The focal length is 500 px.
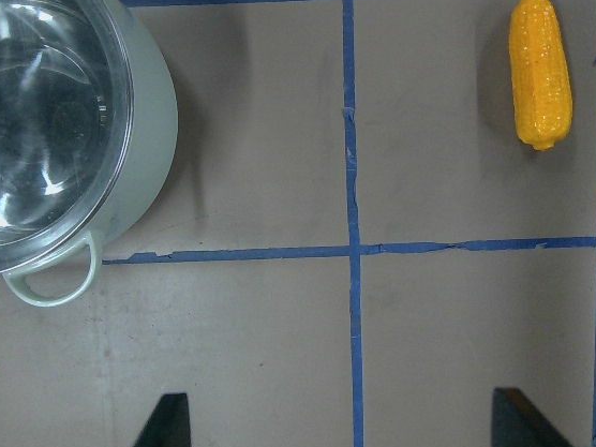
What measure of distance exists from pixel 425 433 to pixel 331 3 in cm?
42.2

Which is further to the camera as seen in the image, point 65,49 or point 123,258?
point 123,258

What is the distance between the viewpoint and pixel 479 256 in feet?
1.551

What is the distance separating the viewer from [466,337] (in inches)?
18.89

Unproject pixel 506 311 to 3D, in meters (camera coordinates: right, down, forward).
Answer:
(0.202, 0.085, 0.477)

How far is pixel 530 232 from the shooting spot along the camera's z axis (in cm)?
47.0

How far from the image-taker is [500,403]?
13.9 centimetres

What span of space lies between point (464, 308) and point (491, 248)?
6.3 centimetres

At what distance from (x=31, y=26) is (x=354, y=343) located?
0.392 m

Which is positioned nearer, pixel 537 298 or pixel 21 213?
pixel 21 213

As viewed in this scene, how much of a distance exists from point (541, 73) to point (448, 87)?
0.259 ft

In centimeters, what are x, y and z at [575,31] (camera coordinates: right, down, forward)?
(25.7, -17.8, 45.2)

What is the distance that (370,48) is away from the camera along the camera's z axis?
17.97 inches

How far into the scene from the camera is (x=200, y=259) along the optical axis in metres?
0.476

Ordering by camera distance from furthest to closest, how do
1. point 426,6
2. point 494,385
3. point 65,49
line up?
point 494,385, point 426,6, point 65,49

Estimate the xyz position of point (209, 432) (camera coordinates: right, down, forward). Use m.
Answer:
(-0.087, 0.207, 0.492)

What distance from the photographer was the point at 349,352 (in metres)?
0.483

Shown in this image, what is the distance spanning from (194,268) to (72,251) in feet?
0.460

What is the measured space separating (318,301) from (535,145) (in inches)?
9.59

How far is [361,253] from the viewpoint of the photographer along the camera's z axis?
474mm

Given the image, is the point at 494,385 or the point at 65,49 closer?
the point at 65,49

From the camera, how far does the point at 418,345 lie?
1.579 ft

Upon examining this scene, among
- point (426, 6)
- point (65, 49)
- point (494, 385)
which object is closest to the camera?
point (65, 49)
